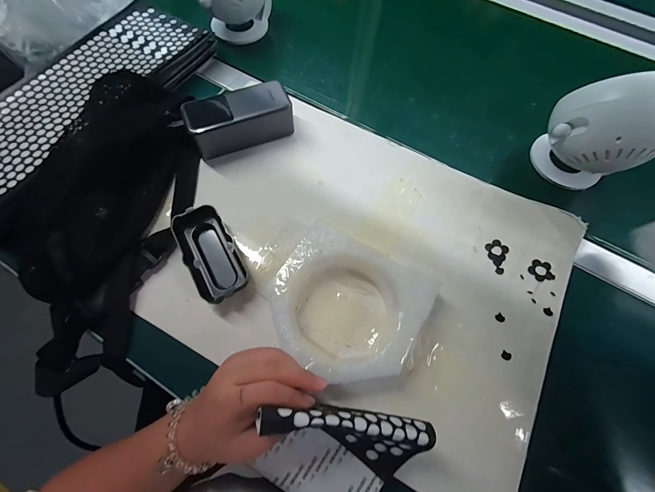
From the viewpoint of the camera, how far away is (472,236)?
1.175 feet

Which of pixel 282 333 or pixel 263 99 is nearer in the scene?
pixel 282 333

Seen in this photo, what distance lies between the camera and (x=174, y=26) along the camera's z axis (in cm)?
43.1

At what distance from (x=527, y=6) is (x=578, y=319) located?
2.673 feet

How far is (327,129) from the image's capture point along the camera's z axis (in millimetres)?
413

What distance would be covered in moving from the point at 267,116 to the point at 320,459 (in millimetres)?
371

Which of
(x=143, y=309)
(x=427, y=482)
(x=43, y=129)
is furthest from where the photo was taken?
(x=43, y=129)

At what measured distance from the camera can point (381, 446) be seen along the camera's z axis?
0.242 metres

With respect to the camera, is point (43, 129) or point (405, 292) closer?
point (405, 292)

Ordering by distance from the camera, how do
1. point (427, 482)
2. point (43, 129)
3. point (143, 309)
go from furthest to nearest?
point (43, 129), point (143, 309), point (427, 482)

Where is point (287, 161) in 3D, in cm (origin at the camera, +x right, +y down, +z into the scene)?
(-5.5, -11.4, 39.3)

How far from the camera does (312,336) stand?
1.003 ft

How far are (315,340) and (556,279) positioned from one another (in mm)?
285

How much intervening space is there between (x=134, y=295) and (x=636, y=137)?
54.7 cm

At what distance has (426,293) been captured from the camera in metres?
0.290

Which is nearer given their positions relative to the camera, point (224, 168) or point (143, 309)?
point (143, 309)

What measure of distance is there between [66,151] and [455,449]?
0.473 metres

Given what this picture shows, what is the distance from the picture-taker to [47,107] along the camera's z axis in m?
0.359

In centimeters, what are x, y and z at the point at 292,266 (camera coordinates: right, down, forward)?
(-3.6, 2.1, 29.5)

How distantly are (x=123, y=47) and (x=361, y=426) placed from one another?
1.788 feet

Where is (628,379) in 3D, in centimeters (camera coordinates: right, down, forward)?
(34.3, 15.2, 33.2)

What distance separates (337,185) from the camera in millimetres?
378

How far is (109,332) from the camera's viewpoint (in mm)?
302
